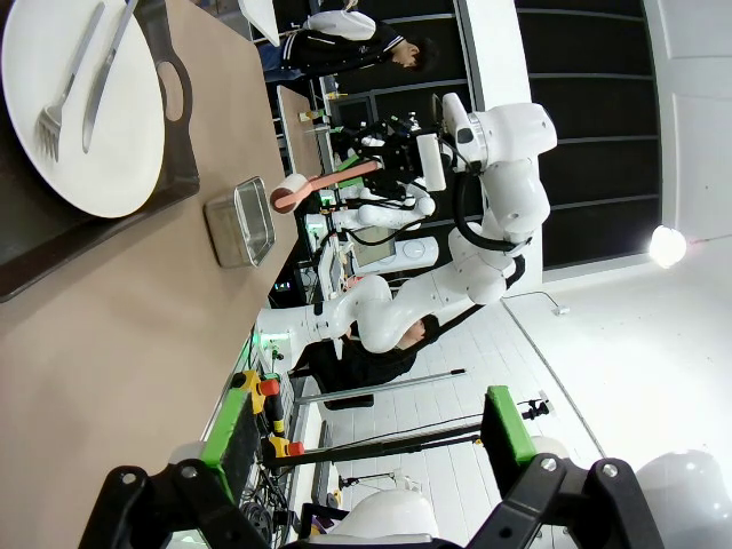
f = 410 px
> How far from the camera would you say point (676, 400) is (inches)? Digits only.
102.4
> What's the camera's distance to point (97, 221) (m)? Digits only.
0.314
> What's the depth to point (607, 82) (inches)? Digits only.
163.1
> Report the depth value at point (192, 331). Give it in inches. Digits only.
19.0
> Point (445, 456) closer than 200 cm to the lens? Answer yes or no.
No.
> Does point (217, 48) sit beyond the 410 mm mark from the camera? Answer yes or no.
Yes.
